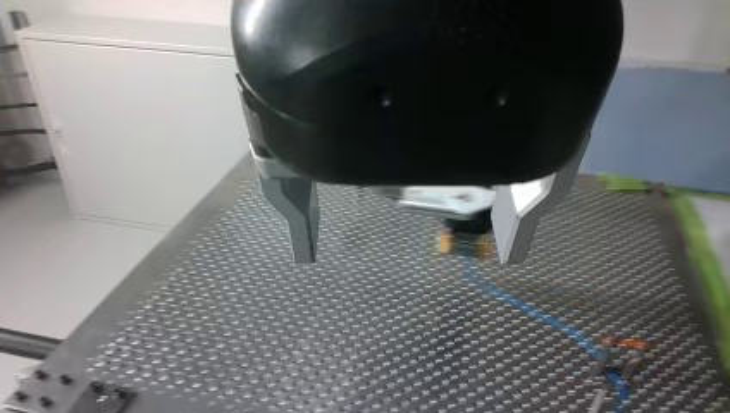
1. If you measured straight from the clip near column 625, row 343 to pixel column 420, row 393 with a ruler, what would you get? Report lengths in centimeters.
26.9 cm
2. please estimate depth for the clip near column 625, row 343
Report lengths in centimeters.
64.7 cm
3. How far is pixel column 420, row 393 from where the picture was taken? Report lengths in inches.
23.0 in
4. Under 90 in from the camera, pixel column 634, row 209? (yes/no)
Yes
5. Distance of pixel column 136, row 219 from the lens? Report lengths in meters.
1.995 m
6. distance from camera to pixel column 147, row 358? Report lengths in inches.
24.0 in
